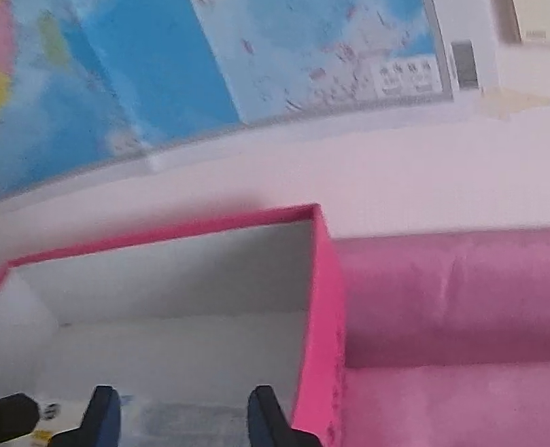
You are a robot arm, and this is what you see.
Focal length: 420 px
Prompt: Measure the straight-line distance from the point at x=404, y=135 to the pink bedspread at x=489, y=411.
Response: Approx. 172 millimeters

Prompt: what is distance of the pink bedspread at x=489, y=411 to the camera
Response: Approx. 212 millimeters

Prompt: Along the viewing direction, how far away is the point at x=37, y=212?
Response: Approx. 358 millimeters

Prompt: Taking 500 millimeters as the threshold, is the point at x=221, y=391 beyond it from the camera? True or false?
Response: False

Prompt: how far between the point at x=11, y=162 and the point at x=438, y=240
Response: Approx. 355 millimeters

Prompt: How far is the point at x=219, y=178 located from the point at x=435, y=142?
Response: Approx. 150 millimeters

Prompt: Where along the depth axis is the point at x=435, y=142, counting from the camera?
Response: Approx. 246 millimeters

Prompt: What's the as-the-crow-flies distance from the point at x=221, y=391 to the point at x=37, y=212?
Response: Approx. 249 millimeters

